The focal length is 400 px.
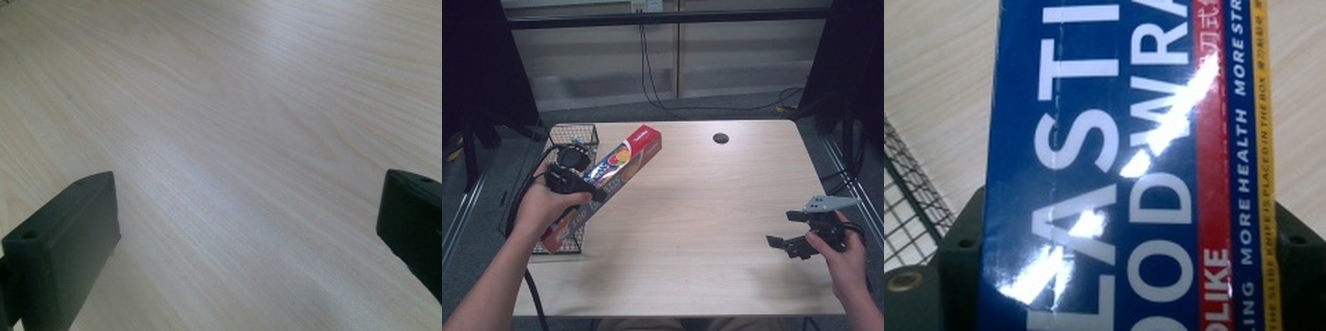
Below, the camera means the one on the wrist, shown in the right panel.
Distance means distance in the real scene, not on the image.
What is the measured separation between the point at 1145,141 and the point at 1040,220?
0.024 meters

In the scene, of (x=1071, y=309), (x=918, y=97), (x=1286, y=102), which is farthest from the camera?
(x=1286, y=102)

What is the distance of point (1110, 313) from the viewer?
0.068 metres

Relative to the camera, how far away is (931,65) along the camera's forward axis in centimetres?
26.6

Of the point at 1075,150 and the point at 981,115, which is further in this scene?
the point at 981,115

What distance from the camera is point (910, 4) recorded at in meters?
0.273

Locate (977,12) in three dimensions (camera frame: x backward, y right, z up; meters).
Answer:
(-0.278, -0.089, 0.107)

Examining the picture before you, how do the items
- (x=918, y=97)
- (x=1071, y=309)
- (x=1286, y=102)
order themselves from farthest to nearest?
(x=1286, y=102) → (x=918, y=97) → (x=1071, y=309)

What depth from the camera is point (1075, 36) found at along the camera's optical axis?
0.080 meters

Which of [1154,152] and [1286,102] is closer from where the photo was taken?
[1154,152]

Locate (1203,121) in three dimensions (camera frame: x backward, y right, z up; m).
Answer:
(-0.076, 0.018, 0.008)

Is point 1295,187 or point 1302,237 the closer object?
point 1302,237

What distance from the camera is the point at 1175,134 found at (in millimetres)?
75

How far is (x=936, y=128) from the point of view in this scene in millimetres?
257

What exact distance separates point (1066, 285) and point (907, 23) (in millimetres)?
267

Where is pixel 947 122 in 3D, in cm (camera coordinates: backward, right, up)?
(-25.9, -10.4, 2.8)

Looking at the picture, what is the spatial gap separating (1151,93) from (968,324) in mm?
56

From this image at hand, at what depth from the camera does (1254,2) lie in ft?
0.269

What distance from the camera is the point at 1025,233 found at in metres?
0.072

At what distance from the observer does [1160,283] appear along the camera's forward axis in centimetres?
6.9

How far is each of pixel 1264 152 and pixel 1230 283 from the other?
0.024 metres

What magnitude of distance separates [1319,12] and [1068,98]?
29.7 cm
